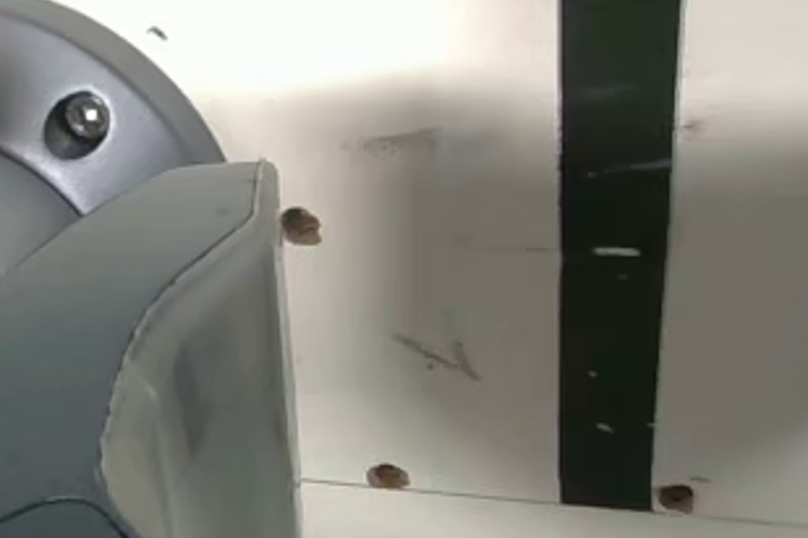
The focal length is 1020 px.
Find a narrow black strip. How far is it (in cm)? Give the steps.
Location: (621, 139)
Opposite edges: (560, 147), (672, 153)
Size in pixels = √((672 − 560)² + (153 − 147)²) = 112 px
Physical size ≈ 2.0 cm
Depth = focal length × physical size / size in pixels = 1020 × 2.0 / 112 = 18.2 cm
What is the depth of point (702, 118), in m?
0.18
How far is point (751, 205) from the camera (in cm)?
18.5
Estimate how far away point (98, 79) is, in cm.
19.3
